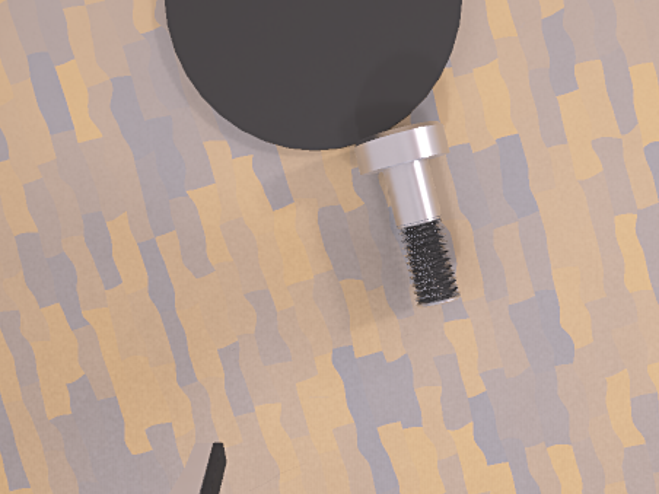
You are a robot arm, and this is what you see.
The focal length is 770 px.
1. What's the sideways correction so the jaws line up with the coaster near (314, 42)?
left: 4.0 cm
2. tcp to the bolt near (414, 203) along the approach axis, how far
roughly 11.1 cm
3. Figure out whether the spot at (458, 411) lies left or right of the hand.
right
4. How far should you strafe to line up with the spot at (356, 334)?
left: 2.4 cm
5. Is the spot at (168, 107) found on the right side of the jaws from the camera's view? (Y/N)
N
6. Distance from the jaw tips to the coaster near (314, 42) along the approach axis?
roughly 15.4 cm
